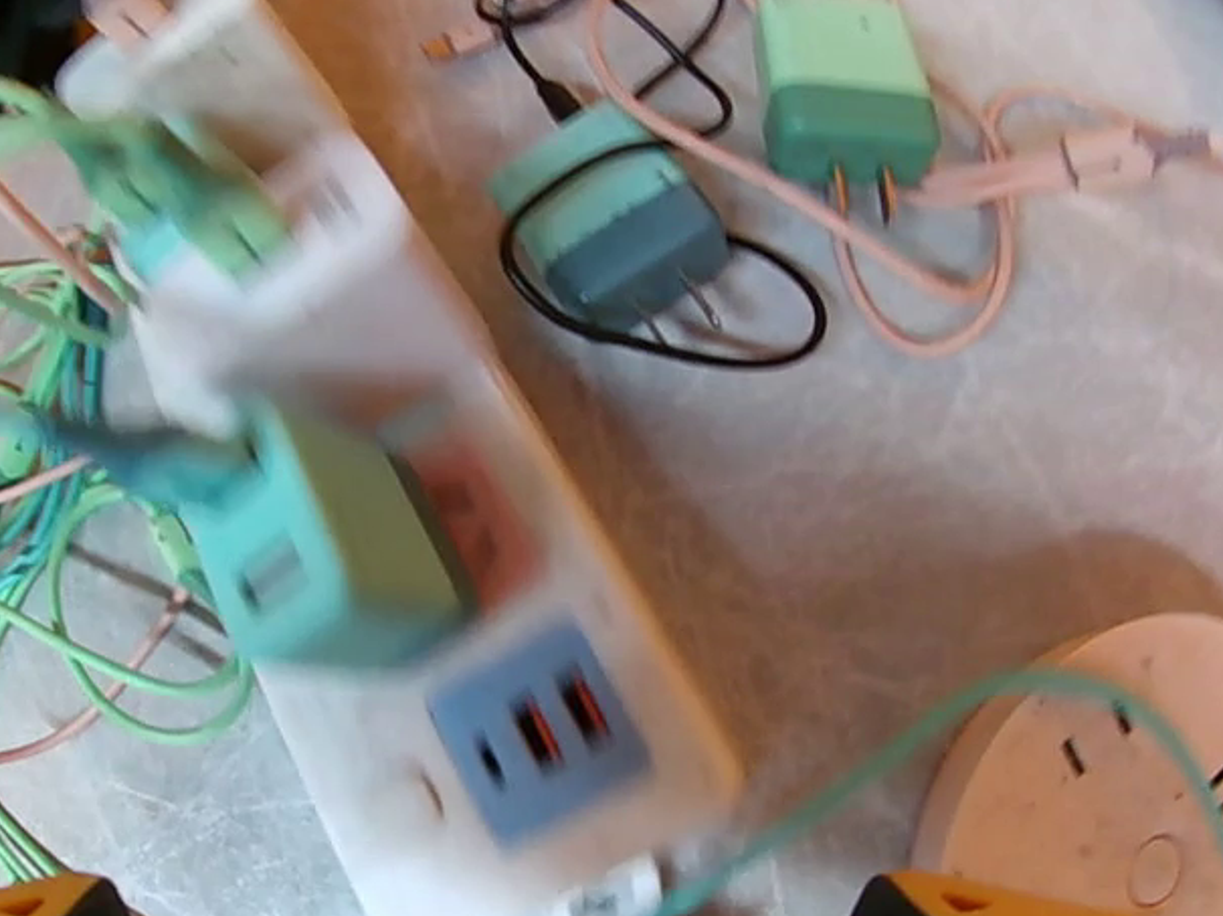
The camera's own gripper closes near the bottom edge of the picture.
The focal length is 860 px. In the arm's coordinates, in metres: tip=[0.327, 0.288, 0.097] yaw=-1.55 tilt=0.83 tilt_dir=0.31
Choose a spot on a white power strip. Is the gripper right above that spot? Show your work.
White power strip: pixel (463, 832)
Going straight down, the gripper lands at: (555, 875)
Offset right in the picture ≈ -0.014 m
Offset up in the picture ≈ 0.006 m
Picture right, in the arm's axes = (cos(yaw), sin(yaw)) = (cos(-1.55), sin(-1.55)) = (0.021, -1.000)
Picture up, in the arm's axes = (-sin(yaw), cos(yaw)) = (1.000, 0.021)
Move = offset right × picture right + offset up × picture up = -0.014 × (0.021, -1.000) + 0.006 × (1.000, 0.021) = (0.006, 0.014) m
Target = tip + move = (0.327, 0.288) + (0.006, 0.014) = (0.333, 0.302) m
Length of the move = √(0.006² + 0.014²) = 0.015 m
Lined up (within 0.02 m)? 0.015 < 0.02, so yes
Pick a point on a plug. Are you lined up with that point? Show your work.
Plug: pixel (852, 118)
Going straight down, the gripper lands at: (555, 875)
Offset right in the picture ≈ 0.068 m
Offset up in the picture ≈ 0.148 m
Picture right, in the arm's axes = (cos(yaw), sin(yaw)) = (cos(-1.55), sin(-1.55)) = (0.021, -1.000)
Picture up, in the arm's axes = (-sin(yaw), cos(yaw)) = (1.000, 0.021)
Move = offset right × picture right + offset up × picture up = 0.068 × (0.021, -1.000) + 0.148 × (1.000, 0.021) = (0.149, -0.065) m
Target = tip + move = (0.327, 0.288) + (0.149, -0.065) = (0.476, 0.223) m
Length of the move = √(0.149² + (-0.065)²) = 0.163 m
Lined up (within 0.02 m)? 0.163 ≥ 0.02, so no
